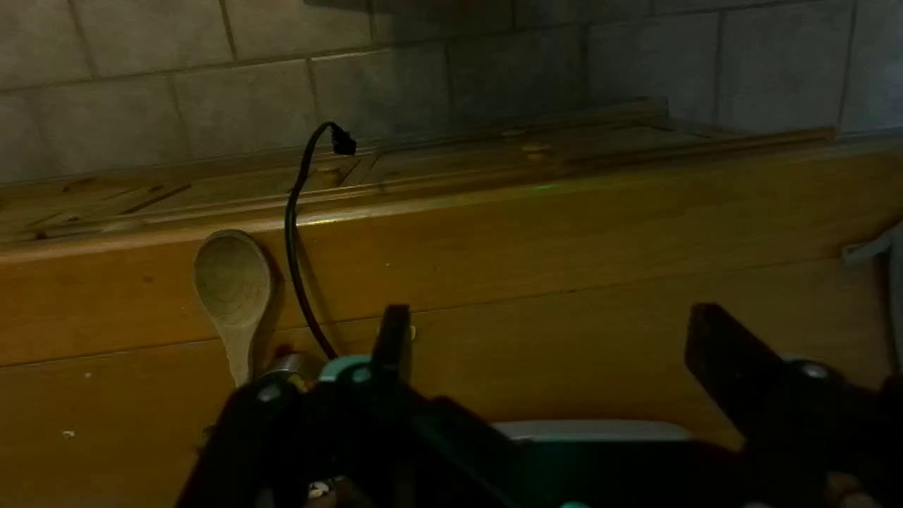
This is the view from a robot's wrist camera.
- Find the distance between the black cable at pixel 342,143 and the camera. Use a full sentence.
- The distance from the camera to the black cable at pixel 342,143 is 57.3 centimeters.
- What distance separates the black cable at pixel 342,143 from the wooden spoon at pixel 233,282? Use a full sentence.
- The real-world distance between the black cable at pixel 342,143 and the wooden spoon at pixel 233,282 is approximately 23.8 centimeters.
